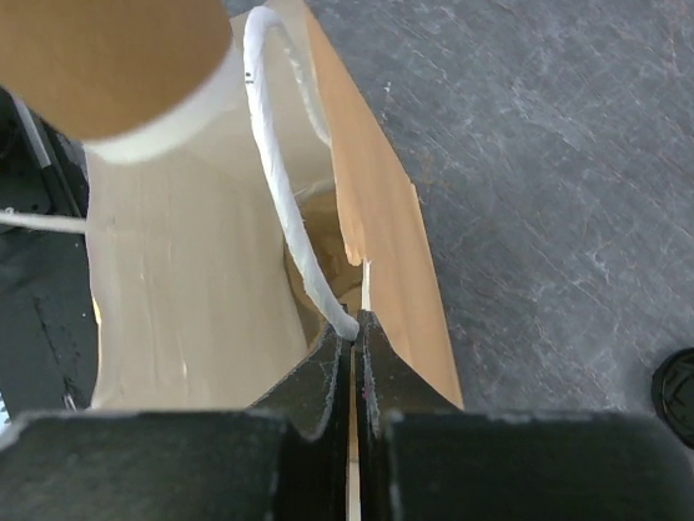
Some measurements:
What's the z-distance of point (24, 158) from the camera? Tell me briefly. Answer: Maybe 48.9 centimetres.
What's the distance from my viewpoint to point (543, 299)? Answer in a sentence. Answer: Its depth is about 45.8 centimetres.
If you stretched a string from point (543, 299) straight to point (24, 158), how long would it be? Tell me briefly. Answer: Best guess: 52.8 centimetres.
Find the depth of point (593, 331). Tell me briefly. Answer: Depth: 45.0 centimetres.
Can you measure point (78, 355) to point (503, 119)? Tell me briefly. Answer: Around 47.4 centimetres.
Along the viewing direction, how far away is point (503, 119)? Tell me briefly. Answer: Approximately 50.2 centimetres.
Give me the range from the camera to point (467, 133). Answer in a sentence. Answer: It's 49.9 centimetres away.
